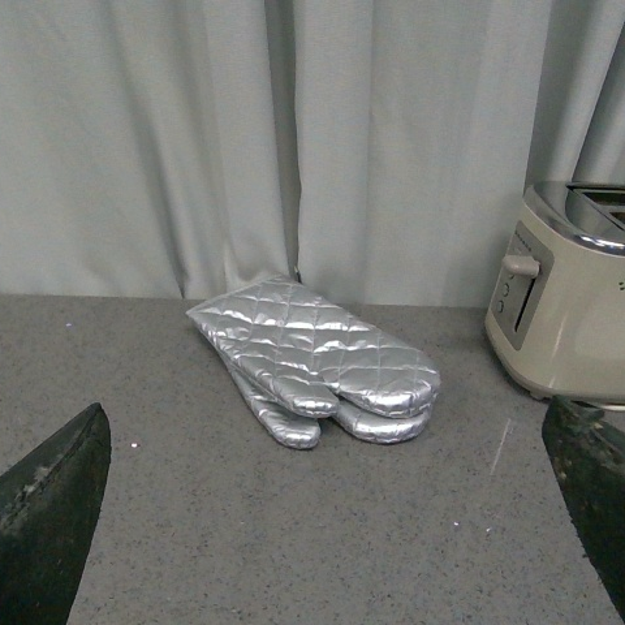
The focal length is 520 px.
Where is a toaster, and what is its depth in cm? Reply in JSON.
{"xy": [586, 324], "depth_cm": 46.7}
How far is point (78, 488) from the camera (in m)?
0.083
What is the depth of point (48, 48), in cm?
52.7
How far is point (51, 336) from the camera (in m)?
0.610
